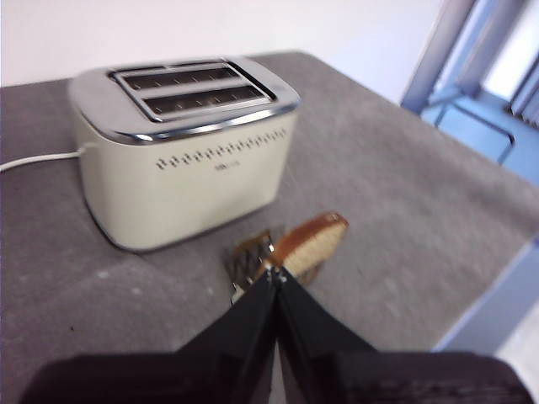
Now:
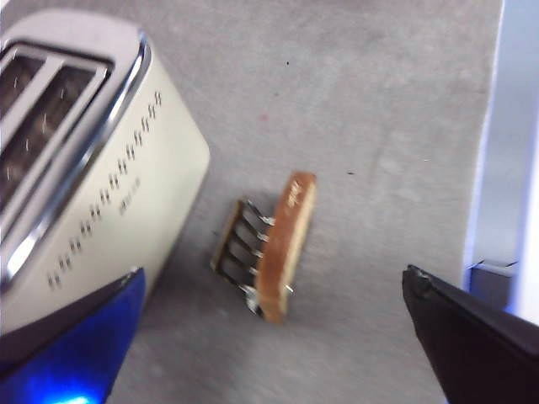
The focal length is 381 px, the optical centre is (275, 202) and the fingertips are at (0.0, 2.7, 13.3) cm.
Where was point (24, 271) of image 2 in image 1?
[154, 141]
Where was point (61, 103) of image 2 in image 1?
[230, 98]
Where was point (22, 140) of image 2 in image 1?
[195, 98]
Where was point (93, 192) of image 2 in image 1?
[214, 142]
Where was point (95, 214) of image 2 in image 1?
[206, 154]
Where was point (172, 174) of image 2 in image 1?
[251, 182]
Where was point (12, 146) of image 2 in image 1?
[187, 96]
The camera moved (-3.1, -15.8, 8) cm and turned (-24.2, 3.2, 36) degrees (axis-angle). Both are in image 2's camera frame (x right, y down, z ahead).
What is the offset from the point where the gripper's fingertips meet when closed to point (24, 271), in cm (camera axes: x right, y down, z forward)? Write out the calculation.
In image 1: (154, 141)
Lens distortion: small
With the camera's turn undone = (154, 141) rotated by (24.2, -3.2, -36) degrees = (47, 72)
Disparity in y = 72 − 271 = -199 px
Pixels from centre = 72 − 202 = -130 px
Depth = (focal length × move down − pixels from centre × move ahead) / disparity = (381 × (-15.8) − (-130) × 8) / (-199) = (-6019.8 − (-1040)) / (-199) = -4979.8 / (-199) = 25.0 cm
Right of the camera = (x − centre x) × depth / focal length = (24 − 275) × 25.0 / 381 = -16.5 cm
Down from the camera = (y − centre y) × depth / focal length = (271 − 202) × 25.0 / 381 = 4.5 cm
Offset = (right, down, depth) − fingertips = (-16.5, 4.5, 25.0) − (0.0, 2.7, 13.3) = (-16.5, 1.8, 11.7) cm
Between the fingers? no
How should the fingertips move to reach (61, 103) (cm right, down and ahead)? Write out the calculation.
In image 1: (230, 98)
Lens distortion: small
With the camera's turn undone = (230, 98) rotated by (24.2, -3.2, -36) degrees = (76, -30)
Disparity in y = -30 − 103 = -133 px
Pixels from centre = -30 − 202 = -232 px
Depth = (focal length × move down − pixels from centre × move ahead) / disparity = (381 × (-15.8) − (-232) × 8) / (-133) = (-6019.8 − (-1856)) / (-133) = -4163.8 / (-133) = 31.3 cm
Right of the camera = (x − centre x) × depth / focal length = (61 − 275) × 31.3 / 381 = -17.6 cm
Down from the camera = (y − centre y) × depth / focal length = (103 − 202) × 31.3 / 381 = -8.1 cm
Offset = (right, down, depth) − fingertips = (-17.6, -8.1, 31.3) − (0.0, 2.7, 13.3) = (-17.6, -10.8, 18.0) cm
Between the fingers? no
